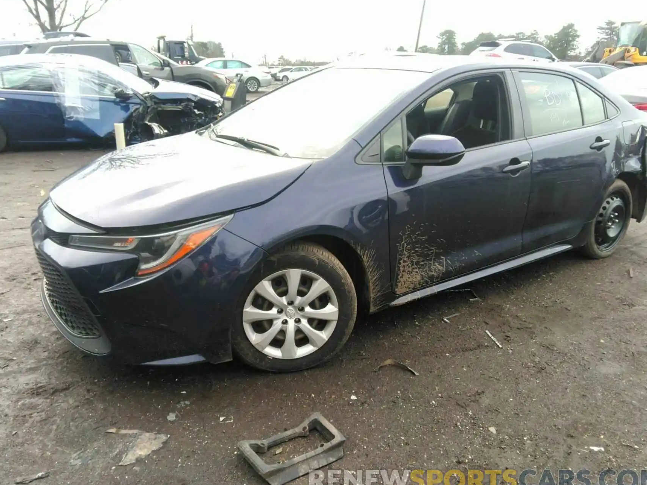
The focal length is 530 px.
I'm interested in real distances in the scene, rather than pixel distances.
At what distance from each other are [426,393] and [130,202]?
175 centimetres

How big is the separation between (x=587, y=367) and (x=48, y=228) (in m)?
2.97

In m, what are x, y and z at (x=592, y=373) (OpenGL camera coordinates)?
(1.48, -0.72, -2.92)

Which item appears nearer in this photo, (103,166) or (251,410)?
(251,410)

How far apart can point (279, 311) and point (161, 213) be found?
757 mm

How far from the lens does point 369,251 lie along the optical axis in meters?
2.87

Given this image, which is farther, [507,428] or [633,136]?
[633,136]

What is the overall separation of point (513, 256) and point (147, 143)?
2676 millimetres

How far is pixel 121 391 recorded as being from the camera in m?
2.64

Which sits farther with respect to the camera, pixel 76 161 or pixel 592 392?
pixel 76 161

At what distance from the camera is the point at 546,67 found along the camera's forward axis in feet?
12.5

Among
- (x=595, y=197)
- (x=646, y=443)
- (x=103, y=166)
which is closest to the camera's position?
(x=646, y=443)

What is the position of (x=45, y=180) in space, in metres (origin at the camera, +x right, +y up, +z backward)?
(-3.71, 0.82, -6.97)

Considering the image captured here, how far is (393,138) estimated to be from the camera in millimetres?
2977

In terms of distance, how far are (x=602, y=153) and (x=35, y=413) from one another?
4.03 meters

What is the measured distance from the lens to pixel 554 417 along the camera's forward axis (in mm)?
2549

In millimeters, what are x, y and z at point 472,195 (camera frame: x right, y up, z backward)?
(913, 287, -3223)

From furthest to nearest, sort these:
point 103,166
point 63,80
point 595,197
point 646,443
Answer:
point 63,80 → point 595,197 → point 103,166 → point 646,443

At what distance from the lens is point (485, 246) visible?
11.2ft

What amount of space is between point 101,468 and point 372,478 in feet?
3.65

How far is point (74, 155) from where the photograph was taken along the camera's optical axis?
8839 mm

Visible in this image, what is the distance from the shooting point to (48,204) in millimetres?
2851

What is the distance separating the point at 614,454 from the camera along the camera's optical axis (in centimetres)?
232
